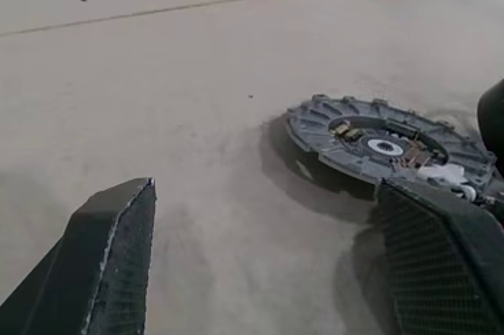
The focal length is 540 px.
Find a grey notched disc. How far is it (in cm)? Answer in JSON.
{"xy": [374, 140], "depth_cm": 23.4}
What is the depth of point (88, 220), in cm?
7.9
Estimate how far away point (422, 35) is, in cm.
35.7
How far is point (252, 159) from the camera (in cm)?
22.1
